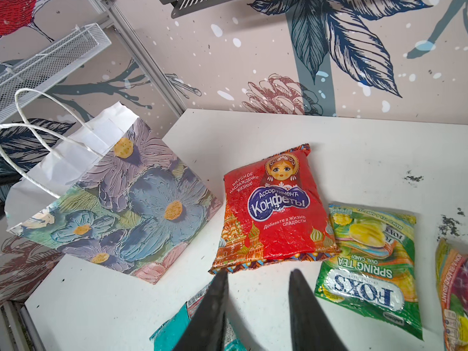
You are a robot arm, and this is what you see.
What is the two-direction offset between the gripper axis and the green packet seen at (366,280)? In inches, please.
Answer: Right by 6.0 in, down by 7.6 in
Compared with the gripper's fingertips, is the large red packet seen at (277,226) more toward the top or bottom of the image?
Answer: Top
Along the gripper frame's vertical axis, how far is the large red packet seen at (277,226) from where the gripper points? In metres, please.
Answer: Down by 0.174 m
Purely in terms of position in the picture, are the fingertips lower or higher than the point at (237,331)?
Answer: Higher
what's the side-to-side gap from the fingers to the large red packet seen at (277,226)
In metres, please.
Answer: Right by 0.032 m
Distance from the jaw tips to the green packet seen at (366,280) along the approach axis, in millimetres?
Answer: 139 mm
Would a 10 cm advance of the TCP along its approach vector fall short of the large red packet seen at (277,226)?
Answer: Yes
